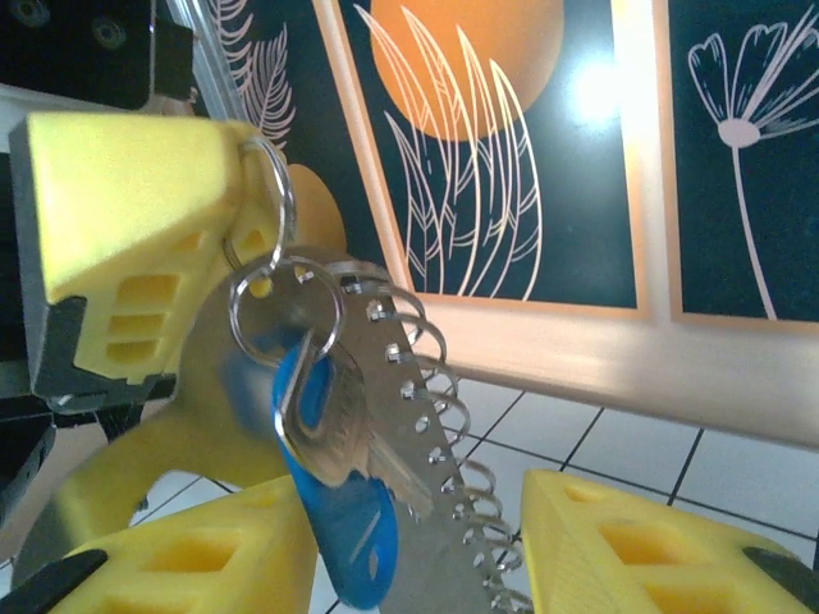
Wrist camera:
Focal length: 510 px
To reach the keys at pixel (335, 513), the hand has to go left.
